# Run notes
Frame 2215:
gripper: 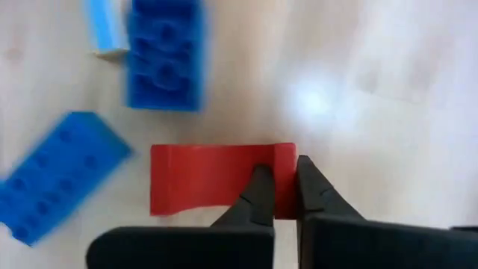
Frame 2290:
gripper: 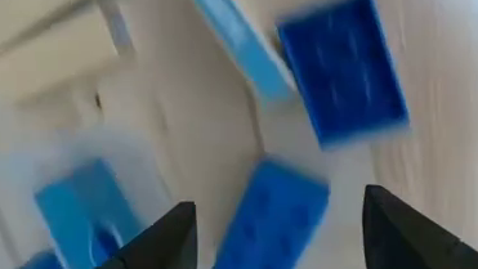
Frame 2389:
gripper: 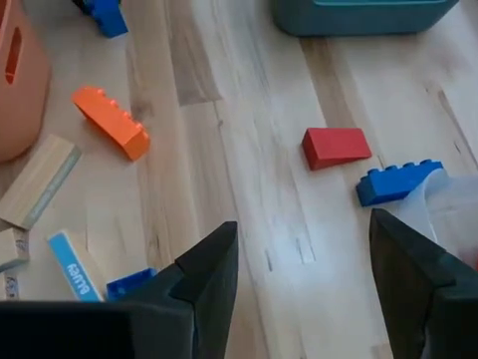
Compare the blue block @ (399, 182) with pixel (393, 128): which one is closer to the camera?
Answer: blue block @ (399, 182)
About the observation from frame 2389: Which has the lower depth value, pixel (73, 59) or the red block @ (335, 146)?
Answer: red block @ (335, 146)
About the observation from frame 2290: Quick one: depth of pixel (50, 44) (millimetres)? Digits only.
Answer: 186
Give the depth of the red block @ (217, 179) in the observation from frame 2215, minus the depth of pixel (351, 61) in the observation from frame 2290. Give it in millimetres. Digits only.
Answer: -39
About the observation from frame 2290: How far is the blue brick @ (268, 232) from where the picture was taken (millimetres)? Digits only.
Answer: 177
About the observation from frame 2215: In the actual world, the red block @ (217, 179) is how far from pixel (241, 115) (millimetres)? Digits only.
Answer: 39
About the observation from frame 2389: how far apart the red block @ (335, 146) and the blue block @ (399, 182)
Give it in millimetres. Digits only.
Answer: 59
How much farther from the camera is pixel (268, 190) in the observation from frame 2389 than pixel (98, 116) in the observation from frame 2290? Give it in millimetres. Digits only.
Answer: 71
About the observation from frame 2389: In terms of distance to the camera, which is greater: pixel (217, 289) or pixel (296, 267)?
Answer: pixel (296, 267)
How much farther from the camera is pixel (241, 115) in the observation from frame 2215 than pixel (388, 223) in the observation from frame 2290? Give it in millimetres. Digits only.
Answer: 39
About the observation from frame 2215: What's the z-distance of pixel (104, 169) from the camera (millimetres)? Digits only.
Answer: 117
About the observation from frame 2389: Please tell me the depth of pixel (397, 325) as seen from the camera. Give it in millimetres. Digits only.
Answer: 83
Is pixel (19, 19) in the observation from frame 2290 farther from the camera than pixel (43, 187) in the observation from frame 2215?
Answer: Yes
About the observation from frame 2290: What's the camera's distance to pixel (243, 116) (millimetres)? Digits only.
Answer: 185
